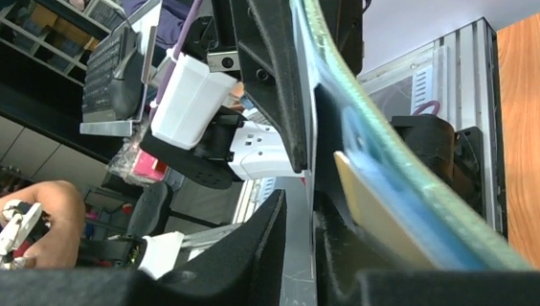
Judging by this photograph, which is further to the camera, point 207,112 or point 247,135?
point 247,135

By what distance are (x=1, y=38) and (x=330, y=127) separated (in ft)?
17.089

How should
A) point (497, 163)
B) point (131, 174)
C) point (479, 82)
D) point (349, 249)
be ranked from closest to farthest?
point (349, 249)
point (497, 163)
point (479, 82)
point (131, 174)

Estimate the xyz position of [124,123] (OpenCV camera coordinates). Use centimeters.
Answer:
(-19.6, -4.1, 59.0)

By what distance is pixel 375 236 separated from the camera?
9.0 centimetres

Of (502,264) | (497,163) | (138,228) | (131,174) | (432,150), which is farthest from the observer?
(131,174)

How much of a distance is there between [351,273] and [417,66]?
0.683 metres

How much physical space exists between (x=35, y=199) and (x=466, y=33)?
41.00 inches

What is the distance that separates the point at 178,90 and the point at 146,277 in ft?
1.242

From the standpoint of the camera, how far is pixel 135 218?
2084 mm

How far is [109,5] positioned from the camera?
13.001 ft

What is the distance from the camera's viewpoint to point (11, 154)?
154.76 inches

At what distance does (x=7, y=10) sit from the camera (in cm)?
426.9

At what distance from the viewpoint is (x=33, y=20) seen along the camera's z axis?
4.343m

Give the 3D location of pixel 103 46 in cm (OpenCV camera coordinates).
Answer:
(-29.4, -19.1, 77.0)

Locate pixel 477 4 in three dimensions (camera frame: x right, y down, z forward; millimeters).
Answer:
(324, -232, 604)

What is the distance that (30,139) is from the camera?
384.6cm

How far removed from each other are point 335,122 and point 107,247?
1.024m

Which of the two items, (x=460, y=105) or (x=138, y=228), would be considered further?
(x=138, y=228)

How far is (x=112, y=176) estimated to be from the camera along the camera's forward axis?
379.2 centimetres

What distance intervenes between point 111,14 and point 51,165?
1.527 m

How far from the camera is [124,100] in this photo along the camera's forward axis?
22.61 inches

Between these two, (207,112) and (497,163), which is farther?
(497,163)
